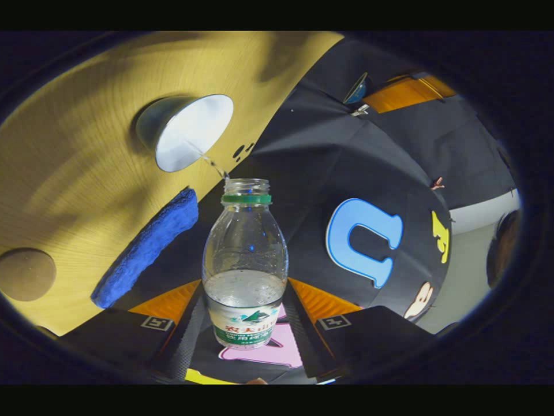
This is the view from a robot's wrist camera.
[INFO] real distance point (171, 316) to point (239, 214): 82mm
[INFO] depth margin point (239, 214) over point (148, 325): 63mm
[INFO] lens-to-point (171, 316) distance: 74mm
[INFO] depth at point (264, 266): 112mm
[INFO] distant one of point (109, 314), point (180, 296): point (180, 296)
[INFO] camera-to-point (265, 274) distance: 112mm
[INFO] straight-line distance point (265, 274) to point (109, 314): 97mm
